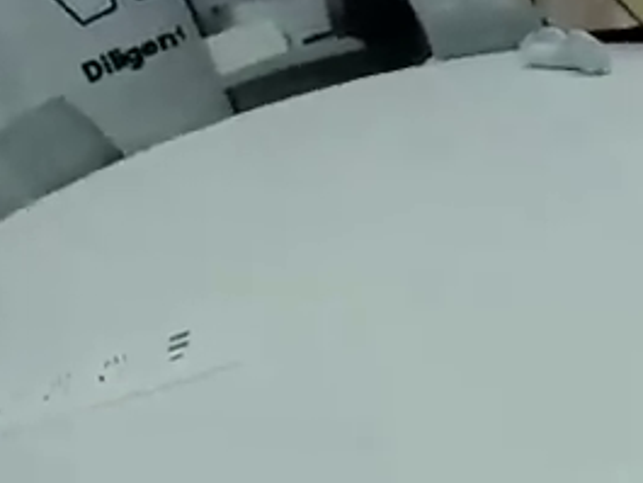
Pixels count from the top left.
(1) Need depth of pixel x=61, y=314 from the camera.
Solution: 37 centimeters
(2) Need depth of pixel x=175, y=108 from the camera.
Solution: 233 centimeters
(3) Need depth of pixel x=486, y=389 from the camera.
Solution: 20 centimeters
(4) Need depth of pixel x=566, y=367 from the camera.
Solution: 20 centimeters
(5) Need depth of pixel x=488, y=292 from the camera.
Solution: 25 centimeters
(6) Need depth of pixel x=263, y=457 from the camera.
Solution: 19 centimeters
